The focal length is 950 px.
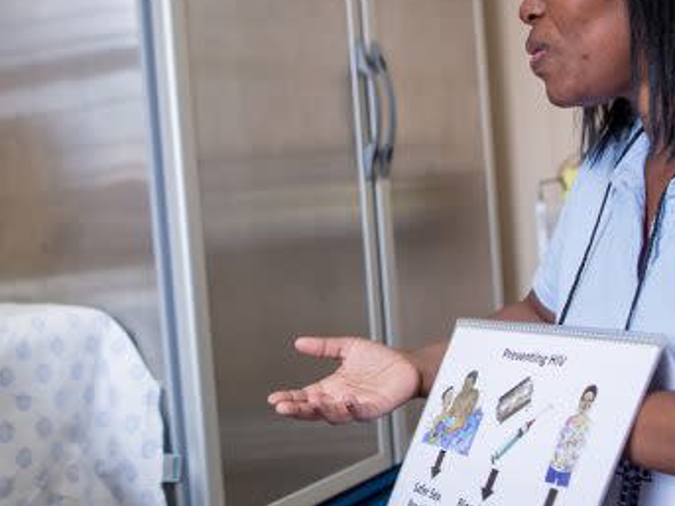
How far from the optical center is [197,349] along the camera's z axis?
1.57m

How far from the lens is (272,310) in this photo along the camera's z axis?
1.75 m

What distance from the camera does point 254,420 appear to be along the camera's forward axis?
1.71 m

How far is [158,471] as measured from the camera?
5.16 ft

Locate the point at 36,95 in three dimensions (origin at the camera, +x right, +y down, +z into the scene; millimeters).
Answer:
(-563, -294, 1731)

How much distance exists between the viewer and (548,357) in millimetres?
897

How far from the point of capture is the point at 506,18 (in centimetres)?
280

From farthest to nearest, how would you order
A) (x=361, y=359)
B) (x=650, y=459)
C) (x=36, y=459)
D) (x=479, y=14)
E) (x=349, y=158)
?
1. (x=479, y=14)
2. (x=349, y=158)
3. (x=36, y=459)
4. (x=361, y=359)
5. (x=650, y=459)

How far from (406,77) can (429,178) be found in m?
0.25

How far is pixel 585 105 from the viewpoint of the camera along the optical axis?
3.55ft

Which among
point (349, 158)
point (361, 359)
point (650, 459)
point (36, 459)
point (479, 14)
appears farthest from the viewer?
point (479, 14)

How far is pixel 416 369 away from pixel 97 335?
0.73 meters

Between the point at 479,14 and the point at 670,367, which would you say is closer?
the point at 670,367

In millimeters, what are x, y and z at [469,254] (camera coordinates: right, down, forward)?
(337, 4, 2496)

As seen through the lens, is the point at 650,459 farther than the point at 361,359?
No

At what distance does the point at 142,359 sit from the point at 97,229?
244mm

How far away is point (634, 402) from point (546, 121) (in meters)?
2.10

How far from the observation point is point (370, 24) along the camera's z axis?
6.80 ft

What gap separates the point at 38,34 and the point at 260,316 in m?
0.66

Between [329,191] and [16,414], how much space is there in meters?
0.76

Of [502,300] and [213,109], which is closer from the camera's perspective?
[213,109]

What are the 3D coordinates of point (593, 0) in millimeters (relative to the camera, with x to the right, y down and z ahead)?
(255, -253, 972)

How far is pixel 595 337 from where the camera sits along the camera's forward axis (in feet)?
2.85
